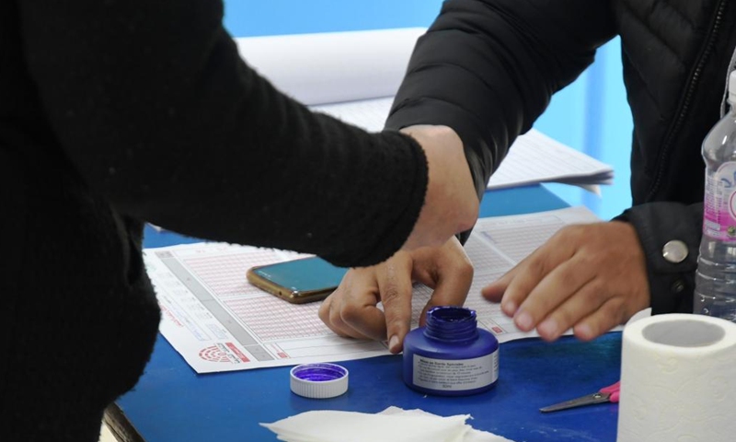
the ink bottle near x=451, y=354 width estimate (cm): 6.3
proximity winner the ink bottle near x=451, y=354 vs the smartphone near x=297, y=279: ink bottle
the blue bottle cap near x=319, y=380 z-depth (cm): 111.2
